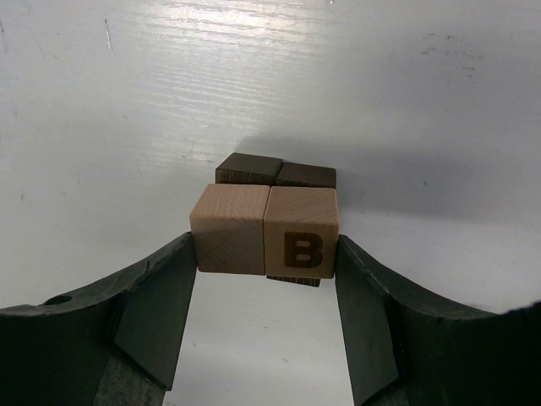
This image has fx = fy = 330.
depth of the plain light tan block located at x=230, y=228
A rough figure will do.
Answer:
5 in
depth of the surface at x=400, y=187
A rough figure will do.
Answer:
7 in
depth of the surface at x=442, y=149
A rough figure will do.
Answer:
7 in
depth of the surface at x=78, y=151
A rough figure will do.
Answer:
8 in
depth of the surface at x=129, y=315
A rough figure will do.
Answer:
3 in
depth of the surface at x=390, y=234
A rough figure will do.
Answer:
8 in
